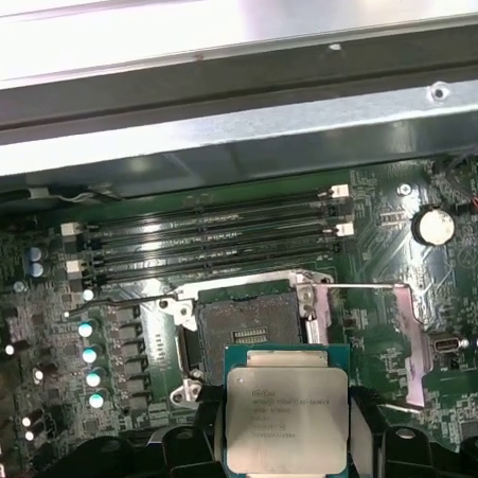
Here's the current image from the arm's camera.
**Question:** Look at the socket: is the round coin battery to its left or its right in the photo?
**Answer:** right

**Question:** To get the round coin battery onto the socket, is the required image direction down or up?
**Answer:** down

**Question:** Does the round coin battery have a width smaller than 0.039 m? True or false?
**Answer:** true

